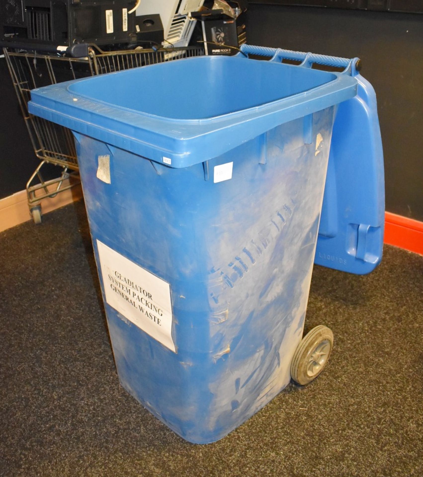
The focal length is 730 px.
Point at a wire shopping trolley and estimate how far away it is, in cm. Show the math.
Location: (56, 134)
Edge pixels: (28, 205), (111, 51)
Span in the image = √((111 - 28)² + (205 - 51)²) = 175 px
Physical span ≈ 72.0 cm
Distance from the camera = focal length · physical span / span in the image = 730 · 72.0 / 175 = 300.3 cm
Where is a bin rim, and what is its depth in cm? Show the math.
Location: (183, 132)
Edge pixels: (30, 113), (355, 94)
Span in the image = √((355 - 30)² + (113 - 94)²) = 326 px
Physical span ≈ 78.3 cm
Distance from the camera = focal length · physical span / span in the image = 730 · 78.3 / 326 = 175.3 cm
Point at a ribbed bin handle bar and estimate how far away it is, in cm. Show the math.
Location: (296, 55)
Edge pixels: (240, 47), (349, 63)
Span in the image = √((349 - 240)² + (63 - 47)²) = 110 px
Physical span ≈ 35.1 cm
Distance from the camera = focal length · physical span / span in the image = 730 · 35.1 / 110 = 232.9 cm
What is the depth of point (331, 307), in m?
2.828
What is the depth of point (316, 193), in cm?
212.2
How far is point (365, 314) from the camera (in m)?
2.784
